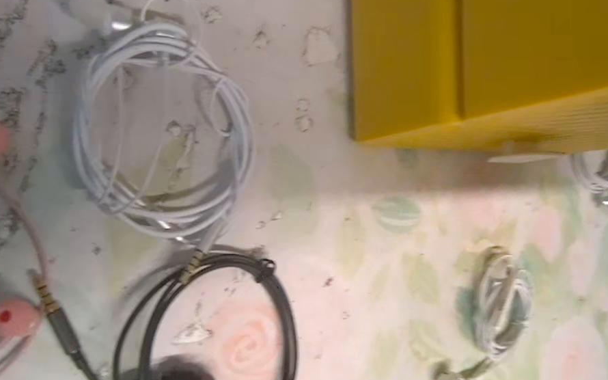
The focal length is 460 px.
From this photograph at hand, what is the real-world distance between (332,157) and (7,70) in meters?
0.134

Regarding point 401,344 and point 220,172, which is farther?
point 401,344

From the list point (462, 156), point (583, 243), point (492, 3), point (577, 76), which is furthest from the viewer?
point (583, 243)

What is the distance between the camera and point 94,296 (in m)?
0.188

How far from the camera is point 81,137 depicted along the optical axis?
0.611ft

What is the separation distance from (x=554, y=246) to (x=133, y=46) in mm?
299

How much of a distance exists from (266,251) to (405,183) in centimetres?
9.0

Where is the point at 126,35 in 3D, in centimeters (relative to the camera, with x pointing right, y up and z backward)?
(-6.6, 5.4, -18.6)

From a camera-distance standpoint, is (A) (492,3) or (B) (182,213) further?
(B) (182,213)

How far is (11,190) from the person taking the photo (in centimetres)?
17.8

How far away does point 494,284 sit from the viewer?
27.6 cm

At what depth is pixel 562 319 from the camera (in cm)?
32.5

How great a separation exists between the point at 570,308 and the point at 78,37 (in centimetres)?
35.3

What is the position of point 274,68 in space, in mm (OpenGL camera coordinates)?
(-13, 53, -224)

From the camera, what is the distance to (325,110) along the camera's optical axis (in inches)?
9.28

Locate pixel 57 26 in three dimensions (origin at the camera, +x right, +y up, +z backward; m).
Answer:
(-0.089, 0.056, -0.186)

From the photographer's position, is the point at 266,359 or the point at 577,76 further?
the point at 266,359

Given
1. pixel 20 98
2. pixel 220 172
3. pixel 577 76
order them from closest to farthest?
pixel 577 76 < pixel 20 98 < pixel 220 172

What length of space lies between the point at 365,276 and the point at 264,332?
0.061m

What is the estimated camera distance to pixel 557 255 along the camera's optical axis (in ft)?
1.054

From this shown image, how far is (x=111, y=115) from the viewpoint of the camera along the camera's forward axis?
192mm

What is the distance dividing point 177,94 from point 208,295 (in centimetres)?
8.2

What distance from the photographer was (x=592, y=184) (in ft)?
1.125
